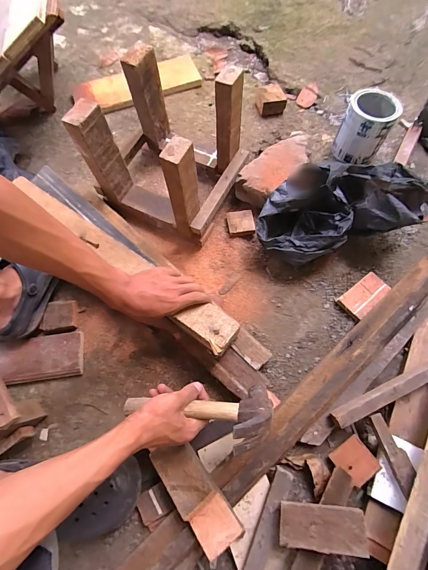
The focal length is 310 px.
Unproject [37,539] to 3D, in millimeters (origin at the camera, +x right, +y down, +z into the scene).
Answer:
(-164, 237, 285)

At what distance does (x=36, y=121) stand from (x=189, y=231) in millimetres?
581

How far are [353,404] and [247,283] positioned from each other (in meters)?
0.300

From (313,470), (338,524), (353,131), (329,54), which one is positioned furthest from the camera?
(329,54)

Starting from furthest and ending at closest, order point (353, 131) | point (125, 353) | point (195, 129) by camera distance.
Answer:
1. point (195, 129)
2. point (353, 131)
3. point (125, 353)

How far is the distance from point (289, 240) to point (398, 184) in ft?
0.826

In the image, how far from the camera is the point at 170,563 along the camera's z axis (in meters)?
0.452

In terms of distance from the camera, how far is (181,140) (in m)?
0.489

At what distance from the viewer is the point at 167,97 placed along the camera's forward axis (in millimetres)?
855

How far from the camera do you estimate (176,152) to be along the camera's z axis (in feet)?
1.582

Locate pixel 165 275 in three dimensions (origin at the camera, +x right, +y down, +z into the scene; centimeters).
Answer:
(-8.0, -1.5, 49.9)

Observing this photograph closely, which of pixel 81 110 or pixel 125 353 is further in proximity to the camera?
pixel 125 353

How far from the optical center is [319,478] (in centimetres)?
51.1

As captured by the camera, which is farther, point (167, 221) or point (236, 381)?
point (167, 221)

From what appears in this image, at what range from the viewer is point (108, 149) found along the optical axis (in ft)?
1.949

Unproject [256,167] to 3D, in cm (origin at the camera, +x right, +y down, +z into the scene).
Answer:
(9.5, -26.6, 69.4)

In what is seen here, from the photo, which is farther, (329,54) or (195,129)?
(329,54)

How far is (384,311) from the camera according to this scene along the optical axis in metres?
0.565

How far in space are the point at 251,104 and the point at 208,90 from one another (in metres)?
0.136

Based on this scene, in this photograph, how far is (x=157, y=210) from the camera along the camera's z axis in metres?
0.681

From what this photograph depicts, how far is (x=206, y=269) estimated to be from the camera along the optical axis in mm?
687

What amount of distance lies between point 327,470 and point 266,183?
0.568 metres

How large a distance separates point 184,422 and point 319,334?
335mm
